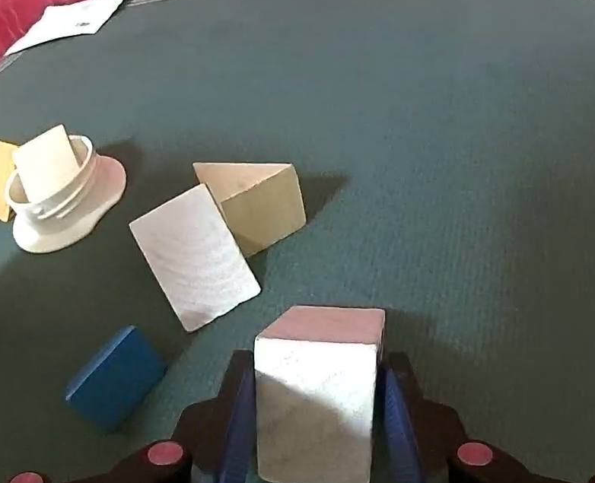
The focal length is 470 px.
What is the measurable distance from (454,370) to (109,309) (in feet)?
0.402

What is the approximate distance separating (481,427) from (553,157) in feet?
0.410

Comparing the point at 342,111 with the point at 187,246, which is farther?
the point at 342,111

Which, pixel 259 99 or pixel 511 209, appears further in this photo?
pixel 259 99

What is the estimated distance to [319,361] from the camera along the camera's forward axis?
10.8 cm

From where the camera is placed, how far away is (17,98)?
33.3cm

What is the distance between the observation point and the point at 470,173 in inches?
7.14

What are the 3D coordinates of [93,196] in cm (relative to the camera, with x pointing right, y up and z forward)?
(-9.2, 2.0, 19.8)

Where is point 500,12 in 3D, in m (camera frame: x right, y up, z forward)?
(0.145, 0.166, 0.288)

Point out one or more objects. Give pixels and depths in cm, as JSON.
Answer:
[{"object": "wooden wedge", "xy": [261, 201], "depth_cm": 15.6}, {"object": "white striped prism", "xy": [197, 259], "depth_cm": 15.2}, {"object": "white wooden block", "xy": [315, 411], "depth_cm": 10.9}, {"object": "white lid", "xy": [63, 214], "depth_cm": 18.9}, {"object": "blue block", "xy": [117, 374], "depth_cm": 12.6}]

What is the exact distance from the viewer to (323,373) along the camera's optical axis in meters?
0.108

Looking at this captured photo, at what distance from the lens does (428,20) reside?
0.287 metres

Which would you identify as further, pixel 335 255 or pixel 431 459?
pixel 335 255

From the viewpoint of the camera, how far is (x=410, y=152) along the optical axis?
0.642 ft

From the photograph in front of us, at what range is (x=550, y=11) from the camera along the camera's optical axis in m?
0.286

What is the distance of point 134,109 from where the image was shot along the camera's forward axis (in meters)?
0.268

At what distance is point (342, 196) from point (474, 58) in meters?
0.136

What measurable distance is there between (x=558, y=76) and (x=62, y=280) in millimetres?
273
